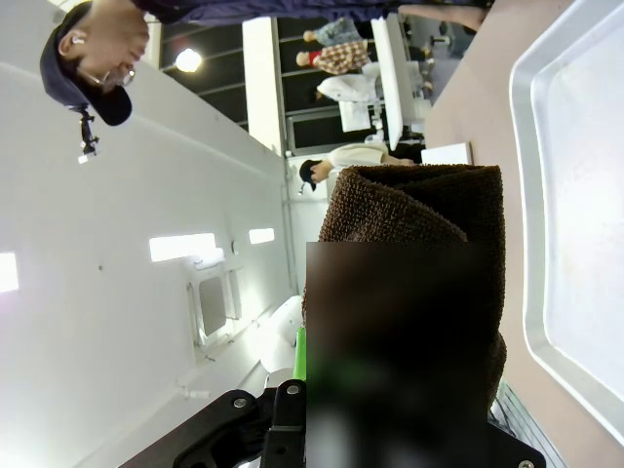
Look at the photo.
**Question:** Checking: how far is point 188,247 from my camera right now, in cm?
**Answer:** 300.4 cm.

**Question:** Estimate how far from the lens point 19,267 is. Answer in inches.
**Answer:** I'd say 53.5 in.

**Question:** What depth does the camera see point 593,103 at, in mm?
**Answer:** 234 mm.

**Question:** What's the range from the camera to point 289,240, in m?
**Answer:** 5.775 m.

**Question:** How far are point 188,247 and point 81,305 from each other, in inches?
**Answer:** About 51.6 in.

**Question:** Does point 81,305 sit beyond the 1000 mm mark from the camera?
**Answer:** Yep

